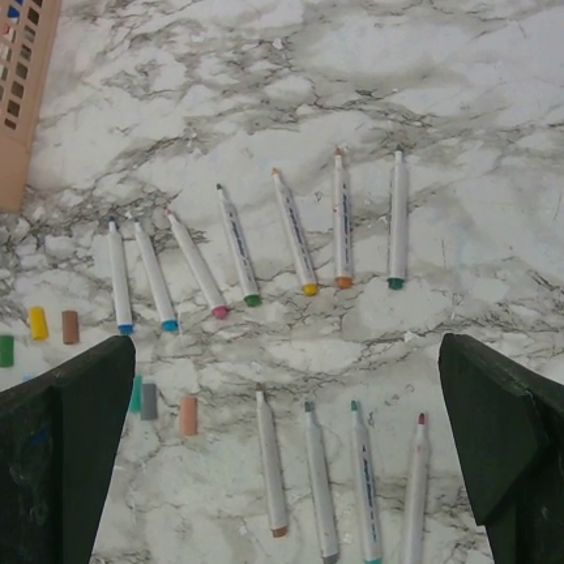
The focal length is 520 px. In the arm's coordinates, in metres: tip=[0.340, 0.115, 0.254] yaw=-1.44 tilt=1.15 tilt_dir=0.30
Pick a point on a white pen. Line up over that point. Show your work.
White pen: at (317, 471)
Spot straight below the gripper: (410, 379)
Error right in the picture ≈ -0.069 m
Error up in the picture ≈ -0.065 m
Picture right, in the arm's axes = (cos(yaw), sin(yaw)) = (cos(-1.44), sin(-1.44)) = (0.130, -0.991)
Picture up, in the arm's axes = (-sin(yaw), cos(yaw)) = (0.991, 0.130)
Move = error right × picture right + error up × picture up = -0.069 × (0.130, -0.991) + (-0.065) × (0.991, 0.130) = (-0.073, 0.060) m
Goal = tip + move = (0.340, 0.115) + (-0.073, 0.060) = (0.267, 0.175) m
Length of the move = √((-0.073)² + 0.060²) = 0.094 m
Lined up before the move (within 0.02 m)? 0.094 ≥ 0.02, so no
